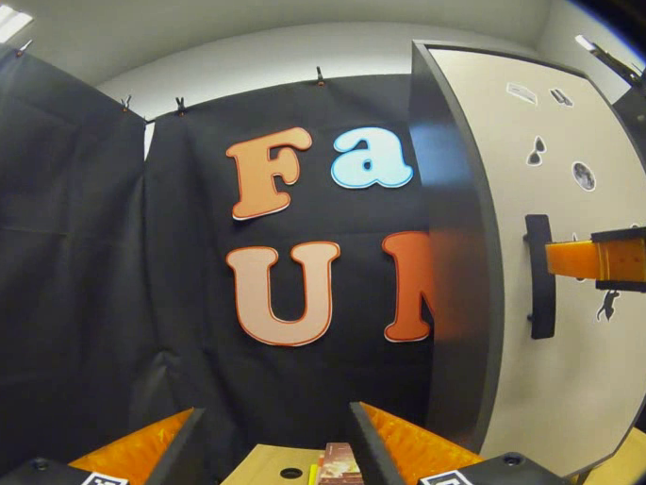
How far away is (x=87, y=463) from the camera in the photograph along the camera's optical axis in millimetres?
51

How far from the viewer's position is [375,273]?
79.0cm

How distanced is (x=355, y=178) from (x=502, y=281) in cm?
61.8

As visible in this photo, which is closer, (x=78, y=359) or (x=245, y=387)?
(x=78, y=359)

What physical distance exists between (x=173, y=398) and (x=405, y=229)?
0.898m

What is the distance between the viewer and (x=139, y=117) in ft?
2.886

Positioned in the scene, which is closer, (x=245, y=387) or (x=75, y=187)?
(x=75, y=187)

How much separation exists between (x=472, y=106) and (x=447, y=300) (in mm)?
368

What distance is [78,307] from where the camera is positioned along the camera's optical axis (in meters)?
0.555

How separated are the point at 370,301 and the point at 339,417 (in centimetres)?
40.4

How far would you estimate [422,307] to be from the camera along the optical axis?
2.457ft

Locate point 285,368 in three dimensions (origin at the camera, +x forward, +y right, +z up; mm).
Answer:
(792, -100, -410)

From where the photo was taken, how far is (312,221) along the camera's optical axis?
2.778 feet

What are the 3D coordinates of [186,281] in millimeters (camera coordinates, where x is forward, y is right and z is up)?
(848, -417, -132)

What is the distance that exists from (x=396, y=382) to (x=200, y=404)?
0.612 m

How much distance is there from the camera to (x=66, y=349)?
18.93 inches

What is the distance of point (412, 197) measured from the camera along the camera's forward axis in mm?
814

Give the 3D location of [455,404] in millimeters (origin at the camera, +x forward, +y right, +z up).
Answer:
(387, 226, -281)

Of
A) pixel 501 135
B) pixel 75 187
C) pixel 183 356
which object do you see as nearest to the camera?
pixel 501 135

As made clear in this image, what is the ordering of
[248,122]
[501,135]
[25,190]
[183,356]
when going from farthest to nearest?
1. [248,122]
2. [183,356]
3. [25,190]
4. [501,135]

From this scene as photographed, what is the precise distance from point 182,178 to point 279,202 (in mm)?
354

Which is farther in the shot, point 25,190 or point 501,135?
point 25,190

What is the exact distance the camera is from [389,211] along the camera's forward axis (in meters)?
0.816
